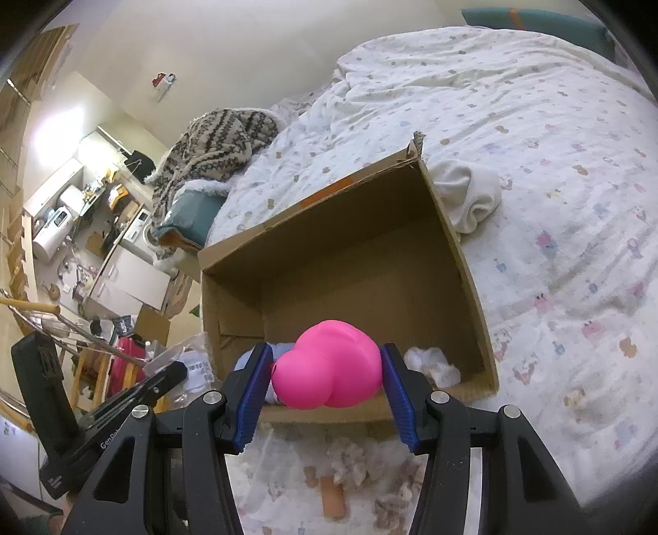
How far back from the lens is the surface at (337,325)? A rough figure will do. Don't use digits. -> Eleven centimetres.
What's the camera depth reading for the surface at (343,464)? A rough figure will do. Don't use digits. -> Twenty centimetres.
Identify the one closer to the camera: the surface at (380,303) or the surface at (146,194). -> The surface at (380,303).
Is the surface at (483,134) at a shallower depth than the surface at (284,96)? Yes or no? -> Yes.
